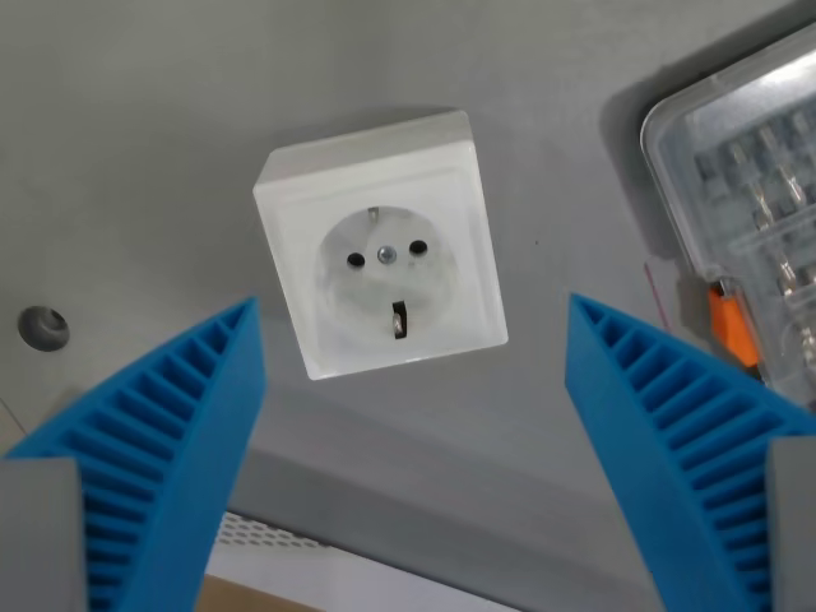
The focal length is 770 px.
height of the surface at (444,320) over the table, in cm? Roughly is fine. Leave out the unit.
5
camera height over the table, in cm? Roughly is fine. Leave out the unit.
25
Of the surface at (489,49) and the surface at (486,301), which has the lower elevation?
surface at (489,49)
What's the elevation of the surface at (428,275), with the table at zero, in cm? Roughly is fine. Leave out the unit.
4
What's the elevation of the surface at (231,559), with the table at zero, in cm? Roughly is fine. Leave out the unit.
3
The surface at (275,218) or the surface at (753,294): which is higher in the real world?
surface at (275,218)
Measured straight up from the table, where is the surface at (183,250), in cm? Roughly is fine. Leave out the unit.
0
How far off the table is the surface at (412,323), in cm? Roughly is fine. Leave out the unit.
5
